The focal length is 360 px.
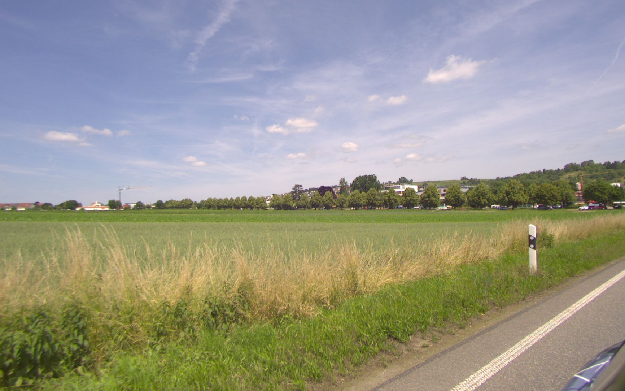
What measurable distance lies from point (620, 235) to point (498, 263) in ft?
32.1

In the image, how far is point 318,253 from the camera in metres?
10.3

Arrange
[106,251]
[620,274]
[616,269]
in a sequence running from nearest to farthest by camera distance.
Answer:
[620,274], [616,269], [106,251]

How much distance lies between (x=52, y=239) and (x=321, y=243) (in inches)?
407

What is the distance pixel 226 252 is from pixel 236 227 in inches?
438

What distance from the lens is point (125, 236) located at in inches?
640

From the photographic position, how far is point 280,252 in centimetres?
1038

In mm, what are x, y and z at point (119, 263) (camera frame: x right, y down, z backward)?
(-4690, 1588, -8468)

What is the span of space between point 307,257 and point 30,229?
52.1 feet

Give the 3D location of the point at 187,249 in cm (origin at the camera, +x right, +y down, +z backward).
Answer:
(-396, 164, -1112)

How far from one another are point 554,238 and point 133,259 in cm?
1236

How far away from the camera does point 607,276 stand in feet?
23.8

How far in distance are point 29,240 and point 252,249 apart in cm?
908

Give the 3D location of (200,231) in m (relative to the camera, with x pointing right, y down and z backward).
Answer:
(-5.93, 1.86, -18.60)

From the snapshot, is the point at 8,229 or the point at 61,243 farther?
the point at 8,229

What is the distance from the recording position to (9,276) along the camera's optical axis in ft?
22.2

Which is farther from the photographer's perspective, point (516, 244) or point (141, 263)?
point (516, 244)

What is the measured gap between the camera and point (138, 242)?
13.9 m

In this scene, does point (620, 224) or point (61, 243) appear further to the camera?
point (620, 224)

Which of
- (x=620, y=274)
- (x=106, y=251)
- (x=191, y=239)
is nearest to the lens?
(x=620, y=274)

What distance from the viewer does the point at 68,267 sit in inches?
295

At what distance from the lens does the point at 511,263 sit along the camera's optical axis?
7773 mm

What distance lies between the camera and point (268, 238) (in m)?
15.6
